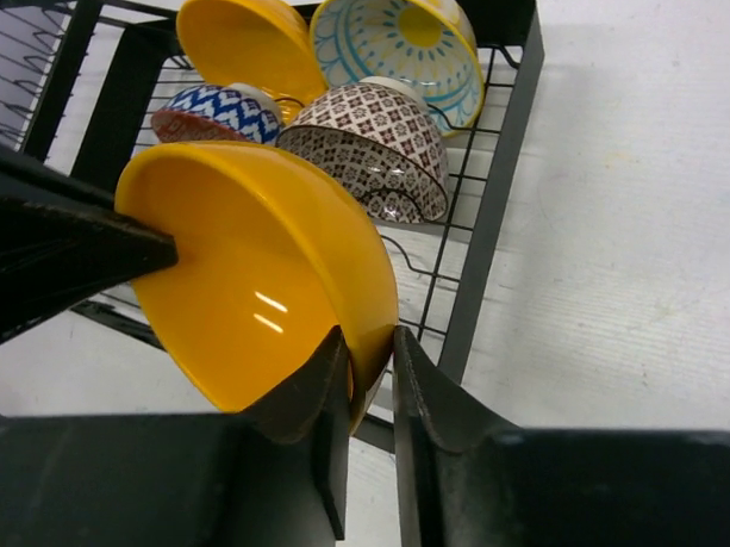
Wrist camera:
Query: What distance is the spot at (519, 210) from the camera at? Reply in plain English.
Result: About 320 mm from the camera.
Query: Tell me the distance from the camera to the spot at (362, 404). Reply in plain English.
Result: Estimated at 128 mm.
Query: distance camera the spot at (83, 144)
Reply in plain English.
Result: 455 mm from the camera.
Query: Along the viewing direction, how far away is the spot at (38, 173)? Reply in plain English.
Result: Close to 148 mm.
